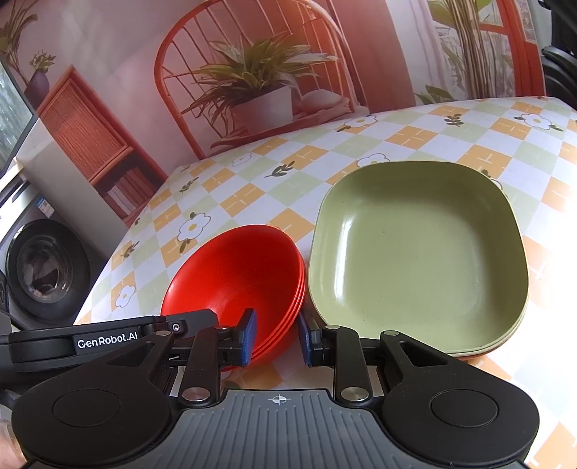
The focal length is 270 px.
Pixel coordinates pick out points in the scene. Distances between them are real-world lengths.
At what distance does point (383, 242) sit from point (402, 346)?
128 millimetres

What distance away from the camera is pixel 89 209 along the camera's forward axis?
1102 mm

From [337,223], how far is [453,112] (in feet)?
1.063

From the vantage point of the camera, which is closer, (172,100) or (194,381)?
(194,381)

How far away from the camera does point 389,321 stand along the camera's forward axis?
0.161 meters

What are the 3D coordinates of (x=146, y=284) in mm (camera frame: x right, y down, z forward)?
(-179, 46, 340)

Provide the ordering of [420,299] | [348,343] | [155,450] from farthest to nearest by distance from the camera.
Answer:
1. [420,299]
2. [348,343]
3. [155,450]

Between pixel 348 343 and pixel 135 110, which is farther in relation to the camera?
pixel 135 110

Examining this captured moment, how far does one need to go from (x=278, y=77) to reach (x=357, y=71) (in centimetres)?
16.8

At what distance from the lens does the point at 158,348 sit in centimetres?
7.8

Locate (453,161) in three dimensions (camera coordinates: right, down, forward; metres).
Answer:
(0.205, -0.104, 0.249)

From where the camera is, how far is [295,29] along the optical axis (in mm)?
393

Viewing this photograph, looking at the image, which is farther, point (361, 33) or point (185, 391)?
point (361, 33)

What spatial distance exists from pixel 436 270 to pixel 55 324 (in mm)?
1406

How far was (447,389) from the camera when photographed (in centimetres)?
5.1

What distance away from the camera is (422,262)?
0.574ft

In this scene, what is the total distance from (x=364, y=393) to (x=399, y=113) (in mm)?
449

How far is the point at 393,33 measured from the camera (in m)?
0.370

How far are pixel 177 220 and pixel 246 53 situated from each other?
1.213 feet

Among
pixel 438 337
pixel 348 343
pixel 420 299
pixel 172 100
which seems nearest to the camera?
pixel 348 343

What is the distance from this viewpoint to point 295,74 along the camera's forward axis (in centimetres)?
47.9

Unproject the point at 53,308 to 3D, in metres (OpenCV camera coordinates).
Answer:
(-1.030, 0.266, 0.910)

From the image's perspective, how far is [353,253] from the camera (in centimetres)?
19.9
